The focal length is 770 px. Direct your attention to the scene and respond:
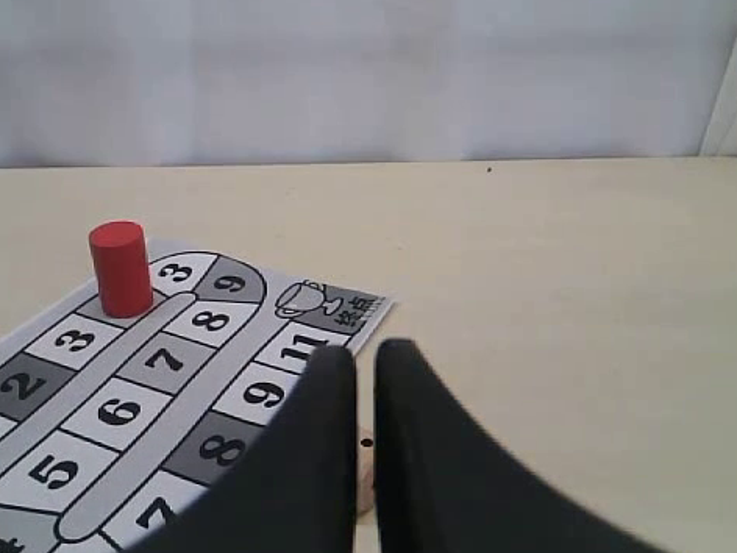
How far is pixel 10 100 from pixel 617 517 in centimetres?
60.4

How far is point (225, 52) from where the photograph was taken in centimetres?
66.2

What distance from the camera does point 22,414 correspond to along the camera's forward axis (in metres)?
0.425

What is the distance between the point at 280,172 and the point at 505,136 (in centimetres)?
21.2

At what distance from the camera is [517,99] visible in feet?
2.286

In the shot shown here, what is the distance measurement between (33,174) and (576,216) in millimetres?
486

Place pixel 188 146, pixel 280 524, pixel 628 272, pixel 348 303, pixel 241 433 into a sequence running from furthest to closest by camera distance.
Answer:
1. pixel 188 146
2. pixel 628 272
3. pixel 348 303
4. pixel 241 433
5. pixel 280 524

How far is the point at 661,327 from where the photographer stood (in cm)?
49.8

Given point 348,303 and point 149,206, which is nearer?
point 348,303

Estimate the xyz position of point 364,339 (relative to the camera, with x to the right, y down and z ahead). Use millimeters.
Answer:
(-3, 39, 482)

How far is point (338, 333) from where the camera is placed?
0.489 meters

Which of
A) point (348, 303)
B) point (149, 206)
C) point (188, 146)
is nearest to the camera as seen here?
point (348, 303)

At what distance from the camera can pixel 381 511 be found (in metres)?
0.113

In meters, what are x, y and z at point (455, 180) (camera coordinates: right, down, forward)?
(0.077, -0.086, 0.685)

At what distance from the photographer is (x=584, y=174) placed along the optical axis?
2.292ft

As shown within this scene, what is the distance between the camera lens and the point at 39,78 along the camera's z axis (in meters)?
0.672

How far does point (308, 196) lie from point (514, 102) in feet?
0.685

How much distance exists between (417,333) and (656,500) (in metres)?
0.166

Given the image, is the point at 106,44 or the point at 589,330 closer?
the point at 589,330

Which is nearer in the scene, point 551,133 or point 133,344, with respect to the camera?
point 133,344

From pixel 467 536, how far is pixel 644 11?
675mm

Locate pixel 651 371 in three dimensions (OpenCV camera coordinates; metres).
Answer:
(0.163, 0.054, 0.461)

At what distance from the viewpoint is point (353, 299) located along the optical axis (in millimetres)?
522
